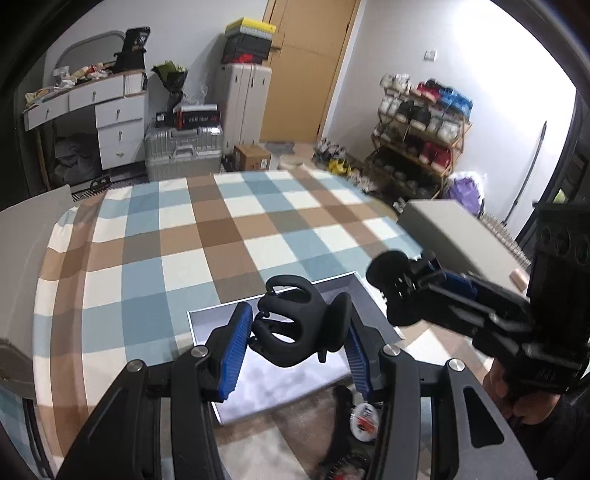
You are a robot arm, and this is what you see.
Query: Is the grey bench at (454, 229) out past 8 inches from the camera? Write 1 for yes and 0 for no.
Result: 1
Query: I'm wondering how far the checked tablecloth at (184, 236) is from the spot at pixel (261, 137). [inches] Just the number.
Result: 79.5
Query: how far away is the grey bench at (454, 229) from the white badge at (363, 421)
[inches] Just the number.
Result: 18.9
